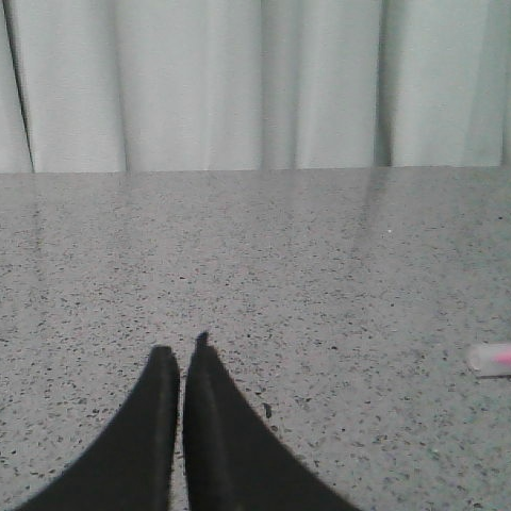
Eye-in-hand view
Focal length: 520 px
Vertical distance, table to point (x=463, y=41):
136 mm
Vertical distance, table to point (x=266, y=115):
58 mm
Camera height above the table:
165 mm
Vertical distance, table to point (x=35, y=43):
141 mm
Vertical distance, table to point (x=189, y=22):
159 mm
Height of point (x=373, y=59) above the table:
117 mm
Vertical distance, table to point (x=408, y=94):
80 mm
